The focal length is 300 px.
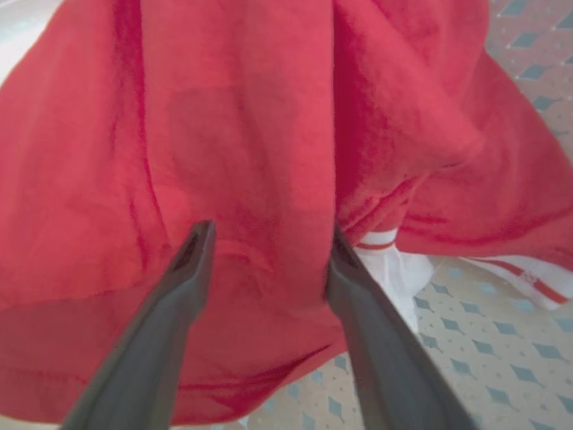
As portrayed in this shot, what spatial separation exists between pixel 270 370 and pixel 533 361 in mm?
96

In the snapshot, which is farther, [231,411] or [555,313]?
[231,411]

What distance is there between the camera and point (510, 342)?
109mm

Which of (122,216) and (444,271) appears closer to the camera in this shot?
(122,216)

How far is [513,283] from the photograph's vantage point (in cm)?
11.8

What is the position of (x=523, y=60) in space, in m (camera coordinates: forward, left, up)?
(0.105, -0.085, 0.056)

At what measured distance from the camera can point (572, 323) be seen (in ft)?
0.333

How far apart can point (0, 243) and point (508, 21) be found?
0.201 metres

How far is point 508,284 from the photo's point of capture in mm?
122

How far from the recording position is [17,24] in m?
0.104

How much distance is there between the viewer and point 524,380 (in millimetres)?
98

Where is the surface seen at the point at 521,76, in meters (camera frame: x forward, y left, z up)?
(0.108, -0.087, 0.051)

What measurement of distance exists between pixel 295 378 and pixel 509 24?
161mm

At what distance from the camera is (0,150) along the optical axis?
0.104 m

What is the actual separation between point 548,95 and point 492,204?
0.042 meters

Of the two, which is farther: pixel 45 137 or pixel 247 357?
pixel 247 357

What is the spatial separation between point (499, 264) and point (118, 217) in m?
0.152

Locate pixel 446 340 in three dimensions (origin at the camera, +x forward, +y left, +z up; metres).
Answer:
(0.123, -0.065, -0.051)

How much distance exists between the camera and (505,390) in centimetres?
9.9

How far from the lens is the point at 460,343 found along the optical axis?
0.119 m

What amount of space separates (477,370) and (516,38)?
120 mm
